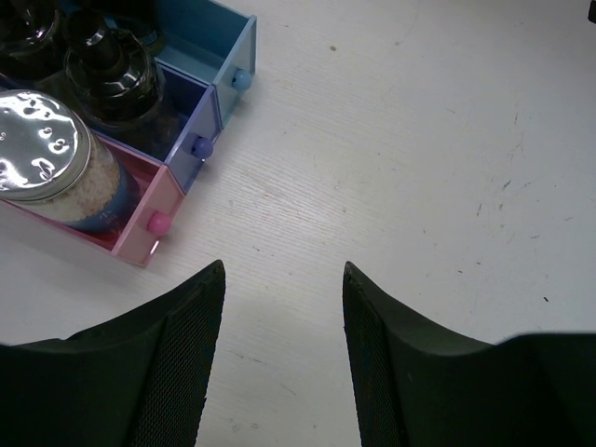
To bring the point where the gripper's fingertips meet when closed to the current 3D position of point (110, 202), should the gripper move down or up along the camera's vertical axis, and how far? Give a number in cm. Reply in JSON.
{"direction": "up", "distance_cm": 3.4}

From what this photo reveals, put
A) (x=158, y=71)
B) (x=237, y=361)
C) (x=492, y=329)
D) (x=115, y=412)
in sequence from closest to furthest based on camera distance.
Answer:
(x=115, y=412)
(x=158, y=71)
(x=237, y=361)
(x=492, y=329)

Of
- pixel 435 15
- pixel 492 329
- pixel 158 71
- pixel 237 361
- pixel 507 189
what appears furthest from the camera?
pixel 435 15

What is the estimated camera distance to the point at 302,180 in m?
0.36

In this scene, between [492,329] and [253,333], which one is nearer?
[253,333]

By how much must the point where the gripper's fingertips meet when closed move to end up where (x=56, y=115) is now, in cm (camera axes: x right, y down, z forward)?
(-11.9, -7.5, 3.7)

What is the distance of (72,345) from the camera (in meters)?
0.07

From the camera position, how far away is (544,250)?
1.212 feet

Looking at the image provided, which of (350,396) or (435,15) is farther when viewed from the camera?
(435,15)

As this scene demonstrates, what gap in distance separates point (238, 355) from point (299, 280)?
0.275 ft

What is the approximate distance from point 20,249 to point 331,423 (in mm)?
309

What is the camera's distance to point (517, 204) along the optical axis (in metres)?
0.38

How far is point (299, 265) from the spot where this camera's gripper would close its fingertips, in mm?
190

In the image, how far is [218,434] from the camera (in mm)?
301

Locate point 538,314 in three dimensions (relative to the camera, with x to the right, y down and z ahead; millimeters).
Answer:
(236, 84, 355)

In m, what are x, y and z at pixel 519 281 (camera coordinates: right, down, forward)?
(0.220, 0.052, 0.359)

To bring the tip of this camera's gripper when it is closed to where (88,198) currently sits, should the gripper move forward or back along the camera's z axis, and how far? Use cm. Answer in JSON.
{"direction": "forward", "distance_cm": 6.7}

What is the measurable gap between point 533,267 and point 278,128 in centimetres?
29.2

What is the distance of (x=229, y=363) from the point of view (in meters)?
0.31

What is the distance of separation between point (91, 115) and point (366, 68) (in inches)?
10.84

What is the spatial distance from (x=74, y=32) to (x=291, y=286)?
242 mm

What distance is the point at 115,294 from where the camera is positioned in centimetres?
31.5

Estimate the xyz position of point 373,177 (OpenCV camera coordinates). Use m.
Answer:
(0.076, -0.052, 0.365)

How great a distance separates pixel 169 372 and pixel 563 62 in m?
0.53

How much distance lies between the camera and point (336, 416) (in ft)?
1.03

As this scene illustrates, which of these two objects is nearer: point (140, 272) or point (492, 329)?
point (140, 272)

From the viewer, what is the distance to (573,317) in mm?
358
